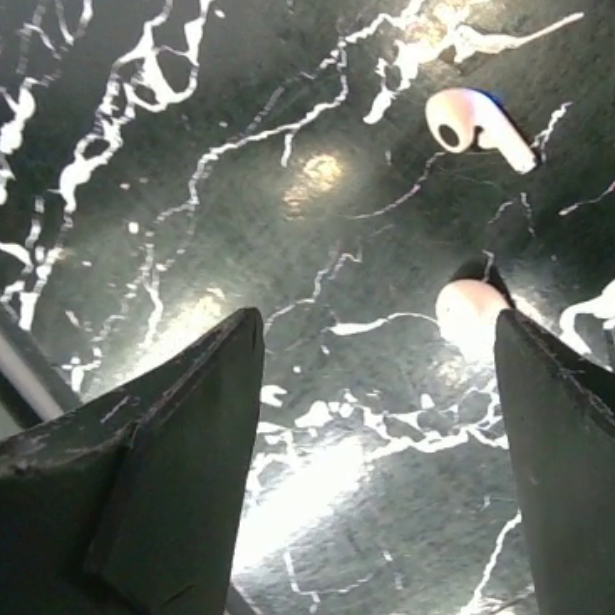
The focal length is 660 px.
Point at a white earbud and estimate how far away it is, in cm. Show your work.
Location: (461, 114)
Edge pixels: (426, 110), (521, 138)
Apparent span = √((521 - 426)² + (138 - 110)²) = 99 px
Actual span ≈ 2.6 cm
Depth = focal length · actual span / apparent span = 660 · 2.6 / 99 = 17.3 cm
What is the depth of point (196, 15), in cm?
20.4
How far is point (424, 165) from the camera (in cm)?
18.6
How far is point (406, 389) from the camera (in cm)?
20.6
